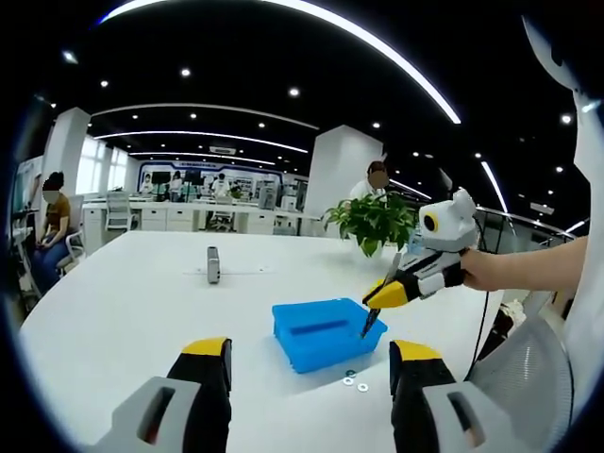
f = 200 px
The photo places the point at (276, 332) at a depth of 307 mm.
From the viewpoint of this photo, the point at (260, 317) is 363 mm away.
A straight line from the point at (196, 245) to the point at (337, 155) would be 2869 mm long.
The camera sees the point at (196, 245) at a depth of 730 mm.
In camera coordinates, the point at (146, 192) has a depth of 3609 mm.
